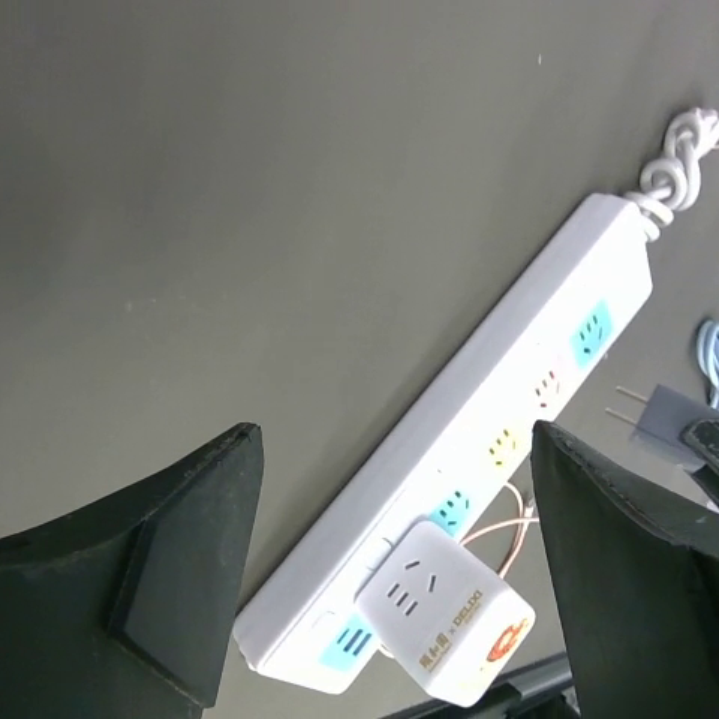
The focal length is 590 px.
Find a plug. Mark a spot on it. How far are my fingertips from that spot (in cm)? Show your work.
Where the fingertips would meet: pixel (394, 436), depth ≈ 14.9 cm
Plug: pixel (451, 622), depth ≈ 24.3 cm
Ahead = object depth − fingertip depth = 24.3 − 14.9 = 9.4 cm
Right of the fingertips ≈ 2.4 cm
Down from the fingertips ≈ 9.0 cm
Total distance = √(ahead² + right² + down²) = √(9.4² + 2.4² + 9.0²) = 13.2 cm
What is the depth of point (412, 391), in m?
0.294
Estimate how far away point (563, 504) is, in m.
0.118
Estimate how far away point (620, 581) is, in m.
0.088
